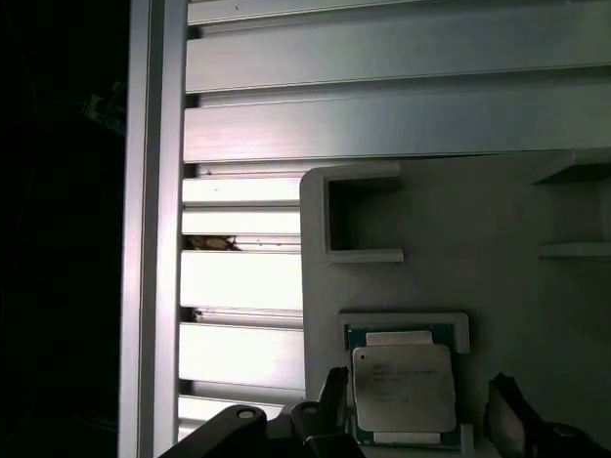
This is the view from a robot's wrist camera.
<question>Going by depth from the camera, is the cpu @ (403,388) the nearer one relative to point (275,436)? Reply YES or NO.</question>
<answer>NO</answer>
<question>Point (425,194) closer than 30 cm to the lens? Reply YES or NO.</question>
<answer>YES</answer>
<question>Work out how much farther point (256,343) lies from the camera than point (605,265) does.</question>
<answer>3.7 cm</answer>
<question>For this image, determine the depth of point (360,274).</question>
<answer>18.4 cm</answer>
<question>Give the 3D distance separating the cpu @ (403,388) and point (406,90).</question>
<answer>13.9 cm</answer>
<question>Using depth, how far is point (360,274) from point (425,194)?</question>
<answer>4.8 cm</answer>
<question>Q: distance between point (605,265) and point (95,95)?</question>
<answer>130.4 cm</answer>
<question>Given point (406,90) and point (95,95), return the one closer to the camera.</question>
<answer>point (406,90)</answer>
